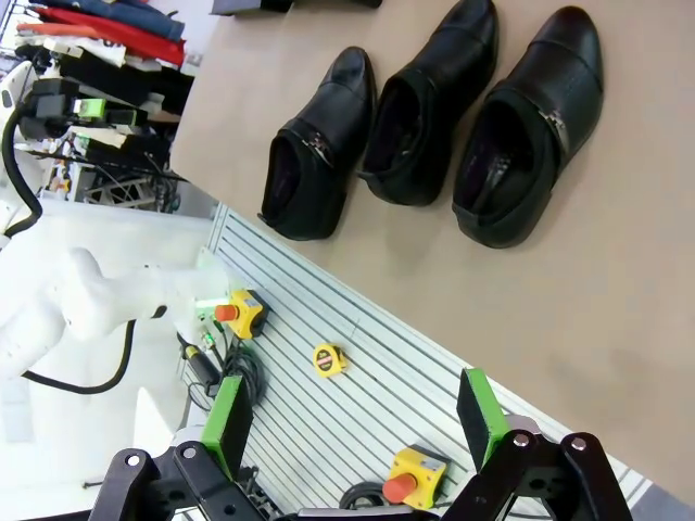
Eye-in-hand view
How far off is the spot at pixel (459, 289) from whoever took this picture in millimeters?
Estimated at 411mm.

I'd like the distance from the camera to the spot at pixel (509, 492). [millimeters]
It's 76mm away.

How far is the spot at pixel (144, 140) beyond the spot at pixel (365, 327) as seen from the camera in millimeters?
1809mm, approximately.

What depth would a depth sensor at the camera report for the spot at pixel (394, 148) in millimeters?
It's roughly 385mm from the lens.

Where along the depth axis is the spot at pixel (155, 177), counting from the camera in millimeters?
Roughly 3000mm from the viewpoint.

